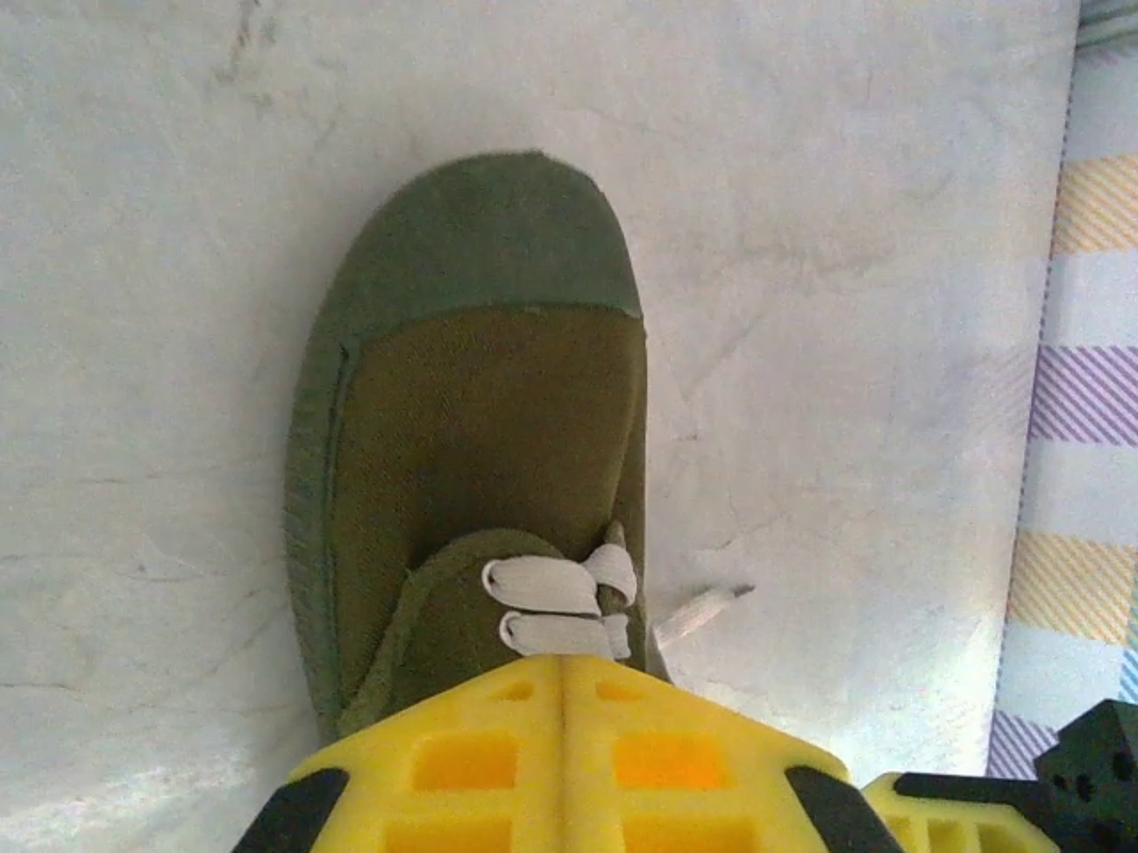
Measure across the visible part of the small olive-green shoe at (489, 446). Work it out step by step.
True size: about 9.2 cm
Endpoints: (288, 446), (642, 446)
Apparent size = 642 - 288 = 354 px
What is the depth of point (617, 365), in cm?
18.1
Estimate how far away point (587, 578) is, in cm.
14.7
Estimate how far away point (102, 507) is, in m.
0.142
